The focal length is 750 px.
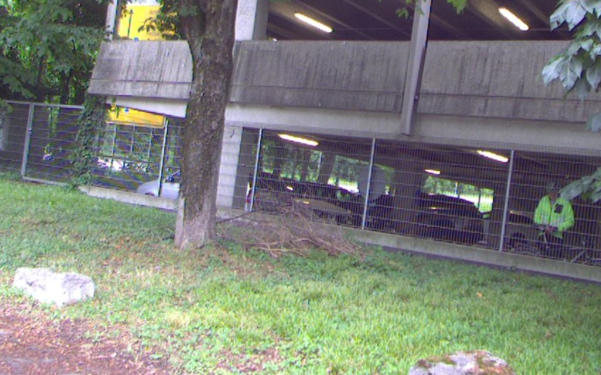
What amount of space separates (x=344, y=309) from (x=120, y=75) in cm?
1140

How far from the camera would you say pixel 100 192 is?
54.9ft

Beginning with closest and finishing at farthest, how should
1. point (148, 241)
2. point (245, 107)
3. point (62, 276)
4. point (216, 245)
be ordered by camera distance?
point (62, 276)
point (216, 245)
point (148, 241)
point (245, 107)

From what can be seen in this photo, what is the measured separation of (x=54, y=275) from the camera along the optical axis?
6.55 metres

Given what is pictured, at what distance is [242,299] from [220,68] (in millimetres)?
3236

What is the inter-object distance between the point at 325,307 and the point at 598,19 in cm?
341

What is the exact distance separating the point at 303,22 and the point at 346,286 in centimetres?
1305

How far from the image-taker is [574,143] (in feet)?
36.1

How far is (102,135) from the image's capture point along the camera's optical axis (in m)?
17.2

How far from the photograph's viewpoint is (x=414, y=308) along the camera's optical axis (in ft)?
22.2

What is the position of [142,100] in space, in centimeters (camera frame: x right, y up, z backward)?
(-338, 180, -1654)

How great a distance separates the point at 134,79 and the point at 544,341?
12.2m

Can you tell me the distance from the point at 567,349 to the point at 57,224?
24.9 ft

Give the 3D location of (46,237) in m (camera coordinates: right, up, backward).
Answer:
(-3.04, -0.58, -9.31)

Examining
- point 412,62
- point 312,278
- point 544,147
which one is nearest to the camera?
point 312,278

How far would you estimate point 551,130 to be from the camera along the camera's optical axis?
1122 centimetres

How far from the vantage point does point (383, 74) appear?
12.8 m

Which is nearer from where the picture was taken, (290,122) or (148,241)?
(148,241)

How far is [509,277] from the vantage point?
395 inches

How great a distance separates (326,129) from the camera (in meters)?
13.6

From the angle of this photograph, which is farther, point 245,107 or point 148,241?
point 245,107

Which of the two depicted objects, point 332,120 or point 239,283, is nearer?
point 239,283

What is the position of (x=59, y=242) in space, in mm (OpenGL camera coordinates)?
(-2809, -627, -9069)
